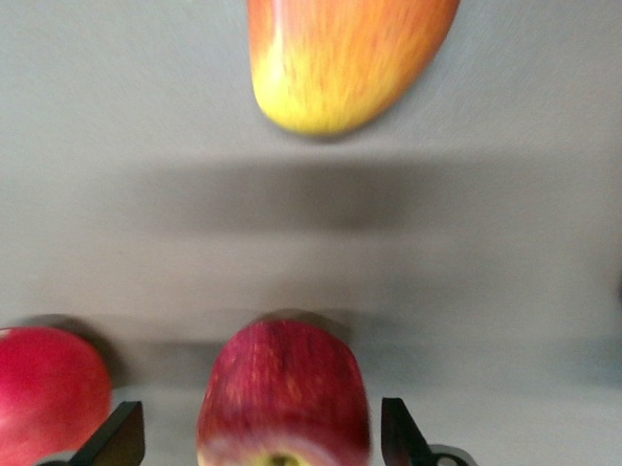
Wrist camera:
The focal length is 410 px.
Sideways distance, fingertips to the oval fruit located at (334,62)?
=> It comes to 0.022 metres right.
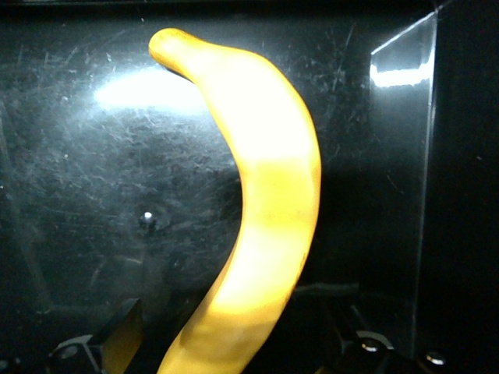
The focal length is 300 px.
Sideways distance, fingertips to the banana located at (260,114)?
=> It comes to 0.014 metres right.
